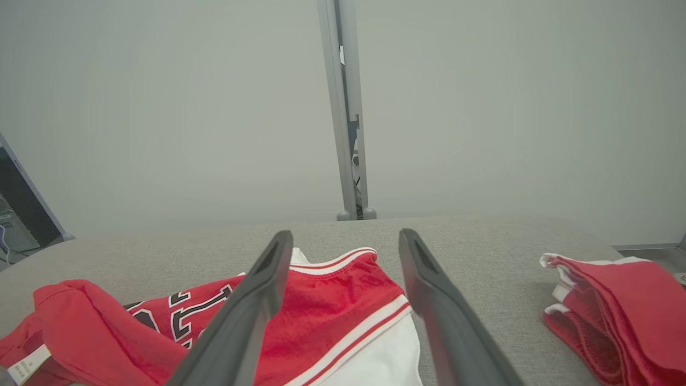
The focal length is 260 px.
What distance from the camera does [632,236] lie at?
721 millimetres

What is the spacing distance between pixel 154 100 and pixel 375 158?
57.6 cm

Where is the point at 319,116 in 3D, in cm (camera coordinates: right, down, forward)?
(-5.8, -24.1, 64.8)

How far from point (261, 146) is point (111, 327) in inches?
21.17

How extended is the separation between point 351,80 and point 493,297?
1.771 ft

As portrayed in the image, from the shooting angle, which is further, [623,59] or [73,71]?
[73,71]

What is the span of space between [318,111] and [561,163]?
619 mm

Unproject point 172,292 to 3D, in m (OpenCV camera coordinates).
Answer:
(-0.215, 0.100, 0.331)

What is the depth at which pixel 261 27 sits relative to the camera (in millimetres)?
567

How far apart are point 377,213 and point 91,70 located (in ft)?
2.670

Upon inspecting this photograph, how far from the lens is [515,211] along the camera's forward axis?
0.722 metres

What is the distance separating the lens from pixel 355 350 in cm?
20.3

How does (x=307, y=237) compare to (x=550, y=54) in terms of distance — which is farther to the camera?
(x=550, y=54)

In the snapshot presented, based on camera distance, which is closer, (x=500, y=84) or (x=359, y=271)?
(x=359, y=271)

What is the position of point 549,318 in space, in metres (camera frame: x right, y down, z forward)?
(0.191, 0.096, 0.238)

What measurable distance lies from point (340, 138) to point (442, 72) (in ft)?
0.902

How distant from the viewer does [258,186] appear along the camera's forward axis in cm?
74.8

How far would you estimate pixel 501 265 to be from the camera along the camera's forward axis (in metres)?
0.320

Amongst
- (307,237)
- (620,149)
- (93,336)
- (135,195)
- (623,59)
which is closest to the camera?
(93,336)

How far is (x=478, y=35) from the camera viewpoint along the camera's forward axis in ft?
1.779

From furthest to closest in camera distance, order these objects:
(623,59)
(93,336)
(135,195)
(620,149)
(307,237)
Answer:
(135,195) > (620,149) > (623,59) > (307,237) > (93,336)

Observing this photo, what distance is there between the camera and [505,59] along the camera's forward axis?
21.94 inches

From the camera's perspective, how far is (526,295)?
276mm
